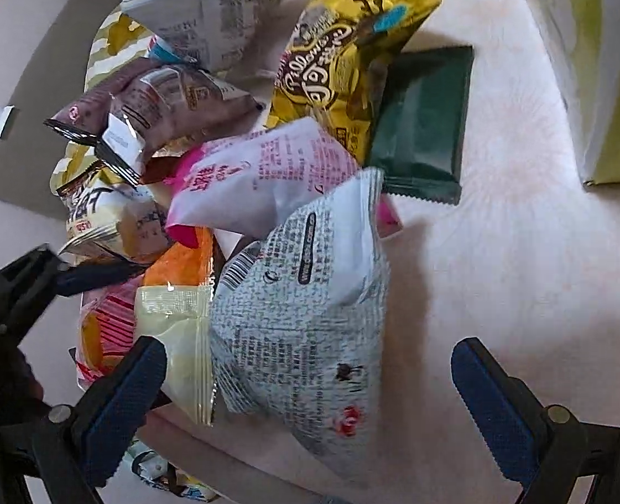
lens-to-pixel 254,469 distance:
178 mm
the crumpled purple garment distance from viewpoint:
Not found
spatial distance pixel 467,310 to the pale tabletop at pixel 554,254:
46 mm
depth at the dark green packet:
154 mm
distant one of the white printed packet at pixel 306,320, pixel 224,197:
Pixel 224,197
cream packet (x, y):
178,348
